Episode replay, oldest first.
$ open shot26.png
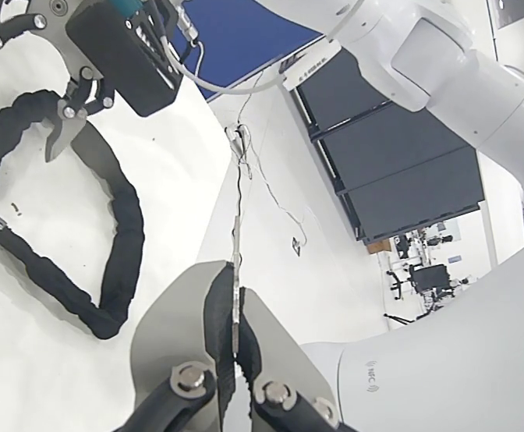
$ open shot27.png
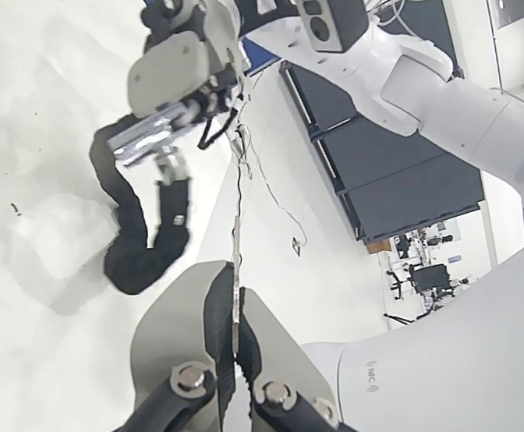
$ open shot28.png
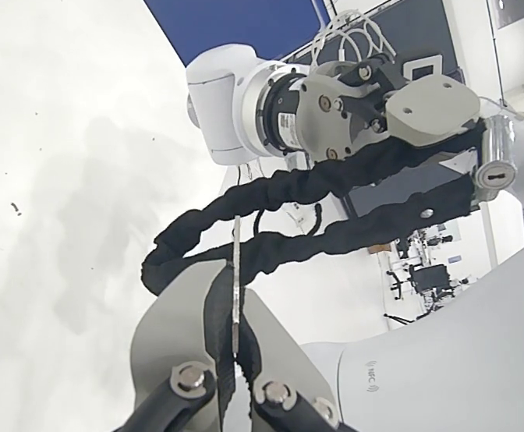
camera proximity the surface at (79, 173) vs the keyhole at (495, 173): keyhole at (495, 173)
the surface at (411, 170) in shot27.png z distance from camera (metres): 4.46
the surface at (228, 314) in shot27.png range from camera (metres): 0.12
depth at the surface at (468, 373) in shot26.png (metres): 0.33
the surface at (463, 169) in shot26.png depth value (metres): 4.30
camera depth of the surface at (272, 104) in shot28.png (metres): 0.33
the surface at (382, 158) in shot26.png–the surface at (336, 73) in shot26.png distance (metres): 1.04
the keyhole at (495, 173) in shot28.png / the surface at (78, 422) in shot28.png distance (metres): 0.34
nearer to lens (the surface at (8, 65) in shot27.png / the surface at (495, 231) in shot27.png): surface at (8, 65) in shot27.png
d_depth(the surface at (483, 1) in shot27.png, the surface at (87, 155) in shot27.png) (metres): 5.64
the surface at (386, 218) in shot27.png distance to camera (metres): 4.92
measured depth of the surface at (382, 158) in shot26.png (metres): 4.43
